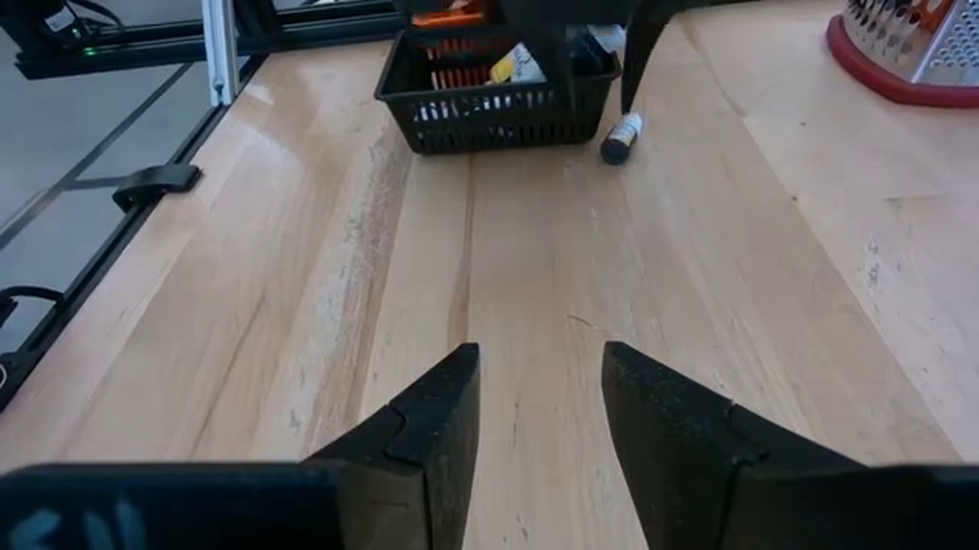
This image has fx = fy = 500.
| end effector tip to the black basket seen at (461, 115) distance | 9.9 in. |
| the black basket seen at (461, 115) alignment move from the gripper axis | Left by 1.2 in / up by 1.6 in. |
